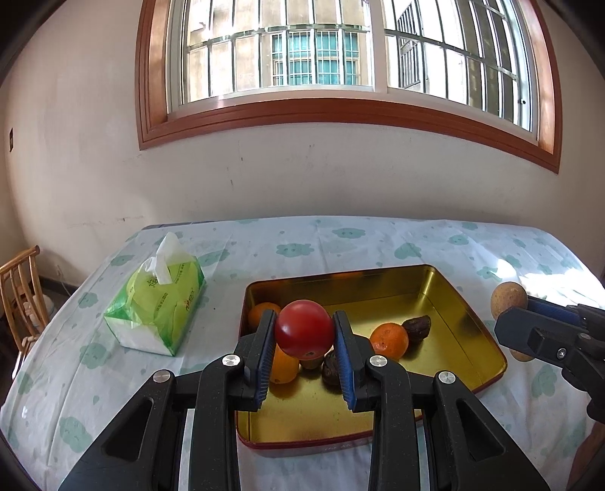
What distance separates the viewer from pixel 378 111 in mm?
483

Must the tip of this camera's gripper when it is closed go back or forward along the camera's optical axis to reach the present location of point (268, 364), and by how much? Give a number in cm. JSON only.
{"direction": "back", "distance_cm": 4.4}

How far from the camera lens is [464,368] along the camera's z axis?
18.6 centimetres

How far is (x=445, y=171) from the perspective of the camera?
0.545m

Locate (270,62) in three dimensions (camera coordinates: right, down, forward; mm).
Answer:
(-118, -678, 596)

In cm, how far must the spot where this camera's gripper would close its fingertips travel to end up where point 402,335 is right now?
12.7

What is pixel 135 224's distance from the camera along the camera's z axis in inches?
28.67

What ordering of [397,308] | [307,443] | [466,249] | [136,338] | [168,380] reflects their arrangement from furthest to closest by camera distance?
[466,249] > [397,308] > [136,338] > [307,443] > [168,380]

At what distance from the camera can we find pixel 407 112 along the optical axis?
47.2 centimetres

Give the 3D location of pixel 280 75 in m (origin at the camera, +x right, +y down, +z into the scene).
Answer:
(-0.083, -0.623, 0.623)

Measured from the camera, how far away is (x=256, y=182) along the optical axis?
624 millimetres

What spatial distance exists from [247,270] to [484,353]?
34.0 cm

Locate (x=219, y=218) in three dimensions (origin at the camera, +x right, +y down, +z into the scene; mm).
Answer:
(-265, -117, 691)

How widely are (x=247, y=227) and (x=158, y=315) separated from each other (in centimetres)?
31.0

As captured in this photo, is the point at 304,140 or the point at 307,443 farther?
the point at 304,140

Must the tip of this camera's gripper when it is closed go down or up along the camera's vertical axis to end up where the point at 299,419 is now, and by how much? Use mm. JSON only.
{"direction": "down", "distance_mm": 106}

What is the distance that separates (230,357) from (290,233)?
0.390m

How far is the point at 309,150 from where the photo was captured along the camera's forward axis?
567mm

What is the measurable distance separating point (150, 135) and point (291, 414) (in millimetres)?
795

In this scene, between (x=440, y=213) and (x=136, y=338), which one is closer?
(x=136, y=338)

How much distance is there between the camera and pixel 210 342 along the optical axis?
0.780 ft

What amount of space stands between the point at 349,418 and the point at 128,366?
24.7cm

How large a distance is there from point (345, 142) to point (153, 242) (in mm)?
531

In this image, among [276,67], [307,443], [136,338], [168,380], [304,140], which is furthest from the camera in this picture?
[276,67]

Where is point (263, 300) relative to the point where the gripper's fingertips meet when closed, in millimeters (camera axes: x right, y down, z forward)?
(-47, 16, 134)

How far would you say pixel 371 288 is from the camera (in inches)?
11.06

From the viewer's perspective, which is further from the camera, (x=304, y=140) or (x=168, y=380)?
(x=304, y=140)
